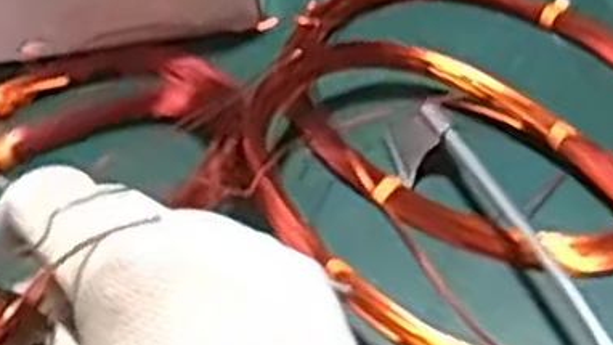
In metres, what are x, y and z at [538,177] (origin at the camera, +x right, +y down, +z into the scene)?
(0.101, 0.002, 0.507)

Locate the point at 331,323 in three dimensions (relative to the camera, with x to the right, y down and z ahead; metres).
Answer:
(0.008, 0.044, 0.352)

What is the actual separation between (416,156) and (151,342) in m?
0.230

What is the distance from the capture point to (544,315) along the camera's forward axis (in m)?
0.471

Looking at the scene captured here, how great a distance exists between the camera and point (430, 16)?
57.4 cm

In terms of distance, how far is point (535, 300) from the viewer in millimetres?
476

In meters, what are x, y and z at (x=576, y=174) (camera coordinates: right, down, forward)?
(0.118, 0.001, 0.504)

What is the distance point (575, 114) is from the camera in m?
0.531

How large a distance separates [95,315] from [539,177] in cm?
24.3

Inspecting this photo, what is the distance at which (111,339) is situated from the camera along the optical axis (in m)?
0.321

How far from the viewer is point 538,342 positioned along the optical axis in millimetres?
467

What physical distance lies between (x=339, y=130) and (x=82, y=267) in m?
0.230

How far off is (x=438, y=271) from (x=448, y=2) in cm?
14.9

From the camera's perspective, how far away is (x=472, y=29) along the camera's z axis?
0.568 meters

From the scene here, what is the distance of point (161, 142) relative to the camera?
57.0cm

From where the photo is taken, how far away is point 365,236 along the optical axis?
1.674 feet
